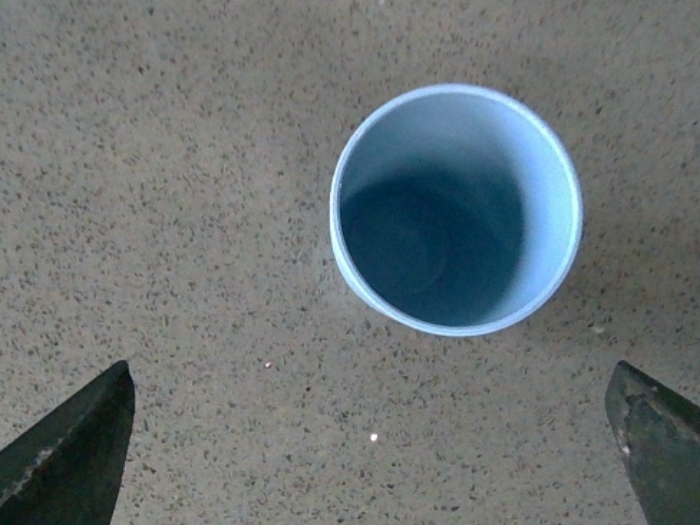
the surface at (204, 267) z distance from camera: 27 cm.
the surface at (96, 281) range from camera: 26 cm.
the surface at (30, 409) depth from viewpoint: 25 cm.
